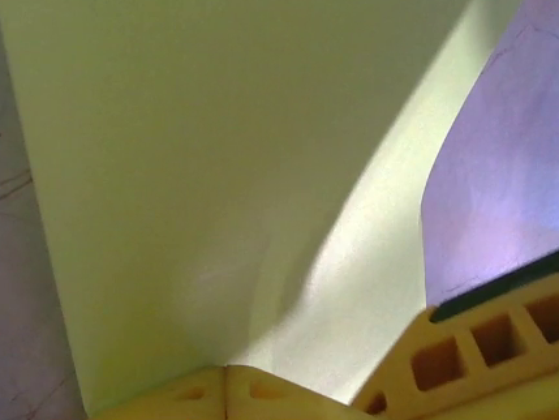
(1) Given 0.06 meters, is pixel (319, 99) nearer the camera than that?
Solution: no
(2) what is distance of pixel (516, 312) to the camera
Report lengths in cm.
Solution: Around 10.2 centimeters.
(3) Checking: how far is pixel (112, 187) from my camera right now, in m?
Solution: Its depth is about 0.068 meters.
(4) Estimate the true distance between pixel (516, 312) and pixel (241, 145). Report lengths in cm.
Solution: It comes to 6.2 centimeters.
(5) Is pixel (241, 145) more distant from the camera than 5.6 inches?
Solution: no
